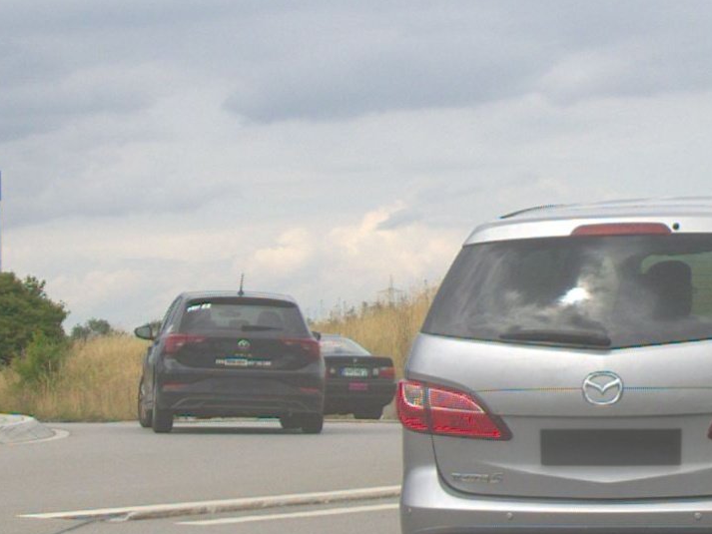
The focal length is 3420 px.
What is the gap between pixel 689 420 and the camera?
11.3 meters

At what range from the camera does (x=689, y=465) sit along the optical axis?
1135cm

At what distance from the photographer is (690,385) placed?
1127 cm

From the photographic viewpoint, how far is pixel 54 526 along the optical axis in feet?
61.8

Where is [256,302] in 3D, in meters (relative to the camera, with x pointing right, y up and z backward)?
(-0.98, -0.35, -33.43)

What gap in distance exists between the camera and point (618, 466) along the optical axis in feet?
37.6

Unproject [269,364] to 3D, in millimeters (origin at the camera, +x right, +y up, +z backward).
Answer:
(-844, -943, -33339)

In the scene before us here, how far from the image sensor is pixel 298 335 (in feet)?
109

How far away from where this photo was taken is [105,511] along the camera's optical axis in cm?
1997

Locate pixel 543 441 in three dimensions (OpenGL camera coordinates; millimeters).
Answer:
(622, -575, -11326)

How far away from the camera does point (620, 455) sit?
450 inches

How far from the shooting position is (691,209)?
461 inches
